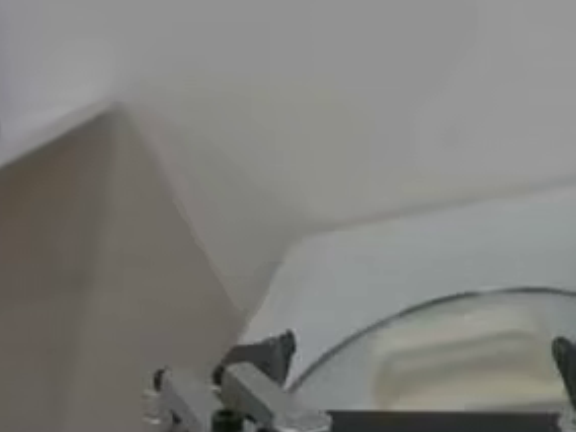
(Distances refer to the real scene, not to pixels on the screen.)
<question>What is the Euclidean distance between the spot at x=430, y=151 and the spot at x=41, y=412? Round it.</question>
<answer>Best guess: 66 cm.</answer>
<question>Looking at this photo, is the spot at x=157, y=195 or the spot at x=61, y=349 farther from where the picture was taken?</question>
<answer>I'd go with the spot at x=61, y=349.</answer>
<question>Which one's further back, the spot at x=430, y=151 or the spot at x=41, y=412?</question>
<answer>The spot at x=41, y=412 is farther.</answer>
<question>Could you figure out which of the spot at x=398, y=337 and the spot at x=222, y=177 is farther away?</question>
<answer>The spot at x=222, y=177, by depth.</answer>
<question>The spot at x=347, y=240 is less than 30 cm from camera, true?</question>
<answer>no</answer>
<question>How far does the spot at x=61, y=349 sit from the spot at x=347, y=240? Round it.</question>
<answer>Approximately 44 cm.</answer>
